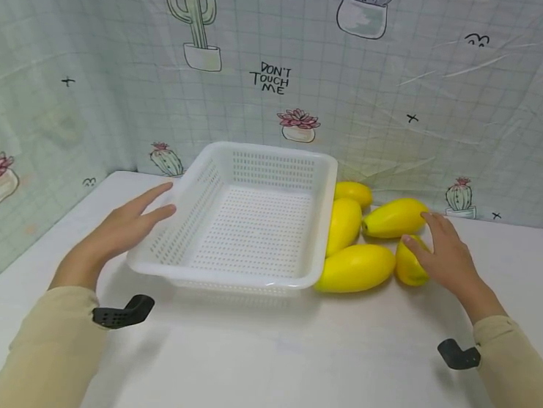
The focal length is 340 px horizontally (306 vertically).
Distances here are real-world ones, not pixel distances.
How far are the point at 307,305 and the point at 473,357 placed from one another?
253 millimetres

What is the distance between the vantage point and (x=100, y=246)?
0.473 m

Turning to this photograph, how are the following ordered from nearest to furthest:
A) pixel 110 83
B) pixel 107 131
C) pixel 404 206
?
pixel 404 206 → pixel 110 83 → pixel 107 131

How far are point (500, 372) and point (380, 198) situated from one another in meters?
0.451

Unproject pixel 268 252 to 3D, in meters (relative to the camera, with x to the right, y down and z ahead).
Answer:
(-0.004, 0.096, 0.645)

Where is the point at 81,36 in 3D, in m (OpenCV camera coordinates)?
(-0.306, -0.308, 0.642)

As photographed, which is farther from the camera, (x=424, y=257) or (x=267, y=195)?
(x=267, y=195)

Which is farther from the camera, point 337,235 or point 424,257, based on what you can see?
point 337,235

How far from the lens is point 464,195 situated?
67.1 cm

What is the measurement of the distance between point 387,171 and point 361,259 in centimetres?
22.9

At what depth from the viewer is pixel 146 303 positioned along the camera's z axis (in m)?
0.465

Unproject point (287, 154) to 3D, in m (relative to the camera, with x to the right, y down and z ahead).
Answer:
(0.034, -0.114, 0.732)

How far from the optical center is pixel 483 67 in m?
0.485

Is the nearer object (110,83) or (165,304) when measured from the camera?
(165,304)

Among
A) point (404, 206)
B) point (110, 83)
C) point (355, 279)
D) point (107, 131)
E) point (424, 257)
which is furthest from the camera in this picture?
point (107, 131)

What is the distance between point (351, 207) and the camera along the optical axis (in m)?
0.635

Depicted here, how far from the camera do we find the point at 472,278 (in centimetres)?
42.5

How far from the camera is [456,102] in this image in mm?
539

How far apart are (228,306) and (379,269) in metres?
0.246

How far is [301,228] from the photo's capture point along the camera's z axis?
68.3 cm

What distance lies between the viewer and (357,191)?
69.5cm

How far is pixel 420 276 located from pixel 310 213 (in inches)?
10.36

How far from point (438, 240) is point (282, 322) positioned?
0.272 metres
